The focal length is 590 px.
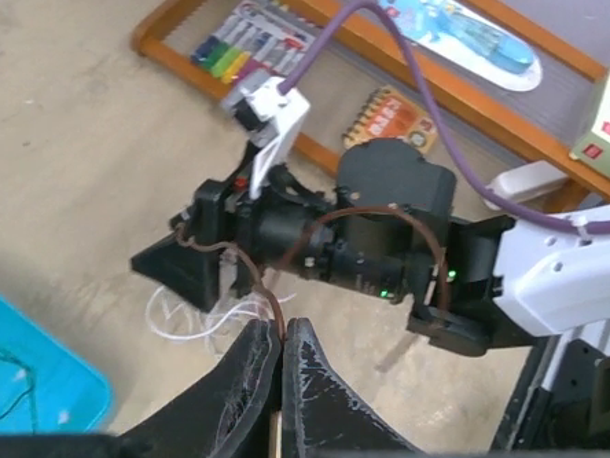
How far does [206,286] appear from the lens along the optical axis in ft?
1.409

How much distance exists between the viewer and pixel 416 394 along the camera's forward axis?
55.2 cm

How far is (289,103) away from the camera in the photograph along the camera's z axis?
387 millimetres

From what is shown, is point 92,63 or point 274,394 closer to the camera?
point 274,394

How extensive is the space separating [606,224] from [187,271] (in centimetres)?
27.7

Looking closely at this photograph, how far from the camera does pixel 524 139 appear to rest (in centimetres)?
51.2

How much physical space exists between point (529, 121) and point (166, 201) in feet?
1.141

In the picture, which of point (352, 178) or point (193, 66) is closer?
point (352, 178)

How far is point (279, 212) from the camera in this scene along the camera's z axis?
0.398 metres

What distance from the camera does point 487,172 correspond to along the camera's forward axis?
26.53 inches

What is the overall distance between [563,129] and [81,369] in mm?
469

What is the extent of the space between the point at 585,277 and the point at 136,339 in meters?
0.366

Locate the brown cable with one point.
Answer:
[274, 304]

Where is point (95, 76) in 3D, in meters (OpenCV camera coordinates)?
(-0.220, -0.160, 0.622)

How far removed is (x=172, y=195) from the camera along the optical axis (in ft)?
1.911

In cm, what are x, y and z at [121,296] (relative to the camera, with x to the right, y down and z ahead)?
(-16.3, 6.0, 52.7)

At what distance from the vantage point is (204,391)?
0.093 meters

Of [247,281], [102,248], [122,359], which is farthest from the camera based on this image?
[102,248]
